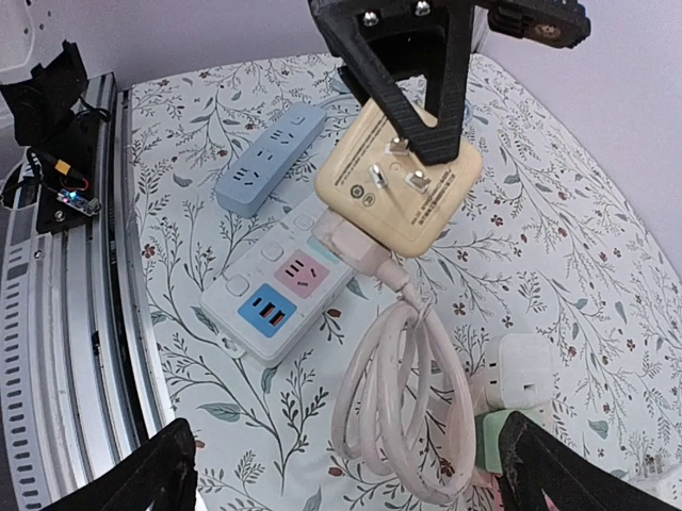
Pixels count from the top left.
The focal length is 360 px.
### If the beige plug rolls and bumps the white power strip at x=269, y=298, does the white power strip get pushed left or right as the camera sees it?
left

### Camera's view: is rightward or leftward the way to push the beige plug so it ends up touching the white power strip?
leftward

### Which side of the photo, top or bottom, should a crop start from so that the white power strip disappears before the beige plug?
bottom

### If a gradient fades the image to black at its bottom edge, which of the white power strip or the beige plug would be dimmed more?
the white power strip

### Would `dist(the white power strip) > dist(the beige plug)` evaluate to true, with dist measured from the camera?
yes

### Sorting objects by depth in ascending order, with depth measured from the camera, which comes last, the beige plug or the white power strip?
the white power strip

